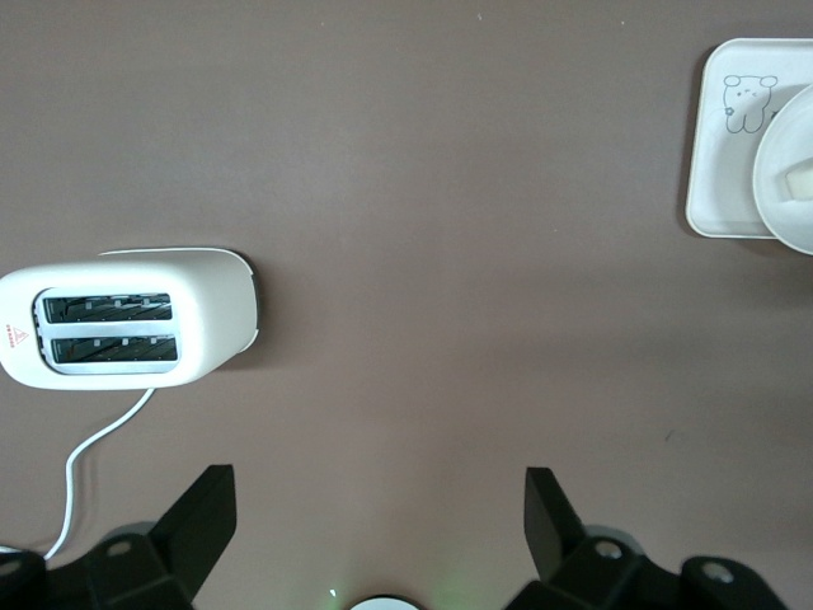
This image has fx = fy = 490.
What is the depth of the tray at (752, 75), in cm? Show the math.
Real size ≈ 22.0 cm
Edge pixels: (736, 236), (762, 40)
Size in pixels = √((762 - 736)² + (236 - 40)²) = 198 px
Depth = focal length × real size / size in pixels = 490 × 22.0 / 198 = 54.4 cm
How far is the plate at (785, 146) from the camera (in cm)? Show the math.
Real size ≈ 15.2 cm
Edge pixels: (783, 108), (783, 242)
Size in pixels = 242 - 108 = 134 px
Depth = focal length × real size / size in pixels = 490 × 15.2 / 134 = 55.6 cm
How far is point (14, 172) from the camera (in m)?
0.61
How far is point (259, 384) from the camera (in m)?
0.66
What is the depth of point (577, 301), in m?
0.62
